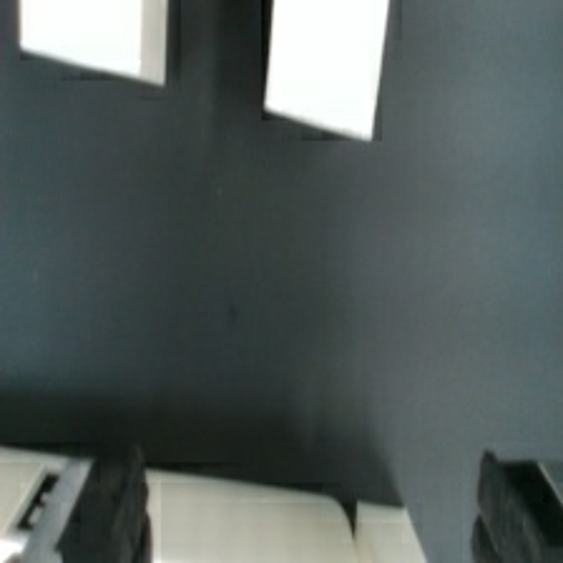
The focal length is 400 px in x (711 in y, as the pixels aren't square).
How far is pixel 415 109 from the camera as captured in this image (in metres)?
0.144

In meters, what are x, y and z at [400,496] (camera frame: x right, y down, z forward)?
(0.047, 0.050, 0.162)

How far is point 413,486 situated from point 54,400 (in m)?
0.139

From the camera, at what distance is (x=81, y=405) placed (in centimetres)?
14.7

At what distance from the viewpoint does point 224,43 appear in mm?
136

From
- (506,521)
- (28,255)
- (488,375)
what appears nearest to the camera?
(506,521)

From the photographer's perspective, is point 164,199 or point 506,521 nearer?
point 506,521

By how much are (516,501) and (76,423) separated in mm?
141

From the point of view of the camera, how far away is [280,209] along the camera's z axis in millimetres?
144

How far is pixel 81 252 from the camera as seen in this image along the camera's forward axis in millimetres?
140

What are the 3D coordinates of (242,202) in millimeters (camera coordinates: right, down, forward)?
(-16, -15, 143)

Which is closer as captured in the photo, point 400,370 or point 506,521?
point 506,521

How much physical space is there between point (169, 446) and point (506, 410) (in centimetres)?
13.4

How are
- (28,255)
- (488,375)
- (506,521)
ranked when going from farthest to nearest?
1. (488,375)
2. (28,255)
3. (506,521)

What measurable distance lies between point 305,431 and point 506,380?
8.2 centimetres

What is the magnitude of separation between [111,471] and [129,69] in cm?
6.0

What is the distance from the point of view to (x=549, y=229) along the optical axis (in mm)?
153

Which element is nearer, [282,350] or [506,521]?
[506,521]

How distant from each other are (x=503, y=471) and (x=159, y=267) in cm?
11.2

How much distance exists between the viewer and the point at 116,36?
10.4 cm

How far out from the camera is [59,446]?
0.148m

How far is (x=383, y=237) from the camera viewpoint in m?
0.149

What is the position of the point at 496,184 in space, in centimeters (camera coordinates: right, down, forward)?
(7.9, -2.0, 14.9)
